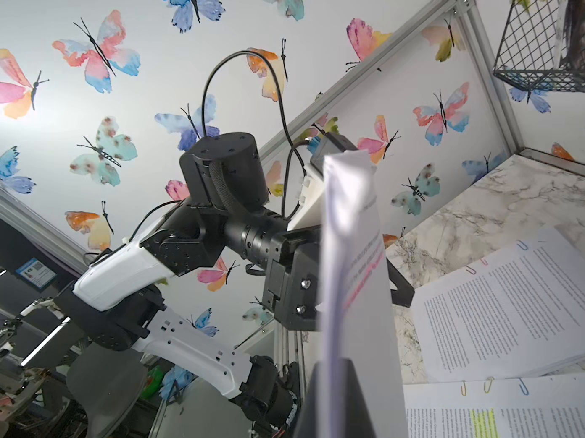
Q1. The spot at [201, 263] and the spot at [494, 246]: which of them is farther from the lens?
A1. The spot at [494, 246].

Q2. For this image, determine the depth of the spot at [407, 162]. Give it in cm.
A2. 73.2 cm.

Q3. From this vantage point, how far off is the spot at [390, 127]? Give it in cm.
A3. 69.5 cm.

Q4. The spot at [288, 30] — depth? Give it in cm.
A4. 62.0 cm.

